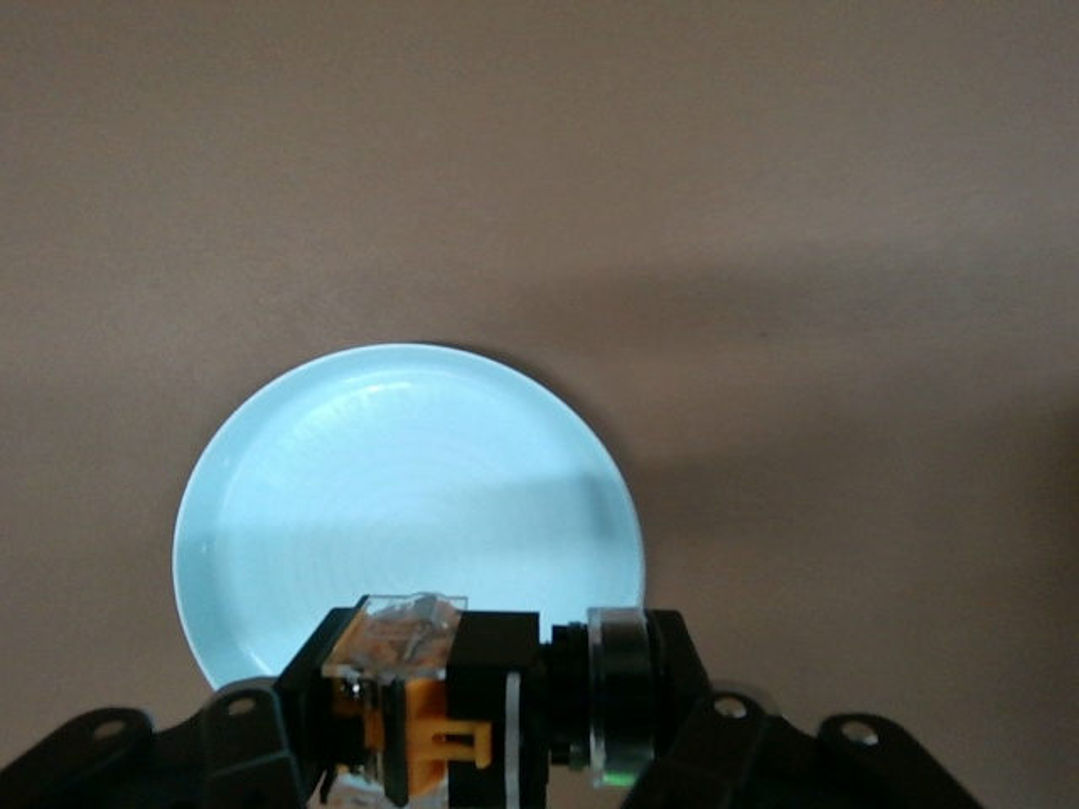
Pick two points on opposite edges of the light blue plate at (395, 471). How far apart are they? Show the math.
True span ≈ 17.6 cm
Edges: (176, 537), (613, 462)
Apparent span = √((613 − 176)² + (537 − 462)²) = 443 px
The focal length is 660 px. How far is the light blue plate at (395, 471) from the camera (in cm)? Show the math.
Distance from the camera = focal length × true span ÷ apparent span = 660 × 17.6 ÷ 443 = 26.2 cm
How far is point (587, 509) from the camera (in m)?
0.27
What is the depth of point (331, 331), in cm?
26.5
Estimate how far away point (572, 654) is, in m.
0.13
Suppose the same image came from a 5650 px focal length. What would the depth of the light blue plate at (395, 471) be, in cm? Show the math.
Distance from the camera = focal length × true span ÷ apparent span = 5650 × 17.6 ÷ 443 = 224.5 cm
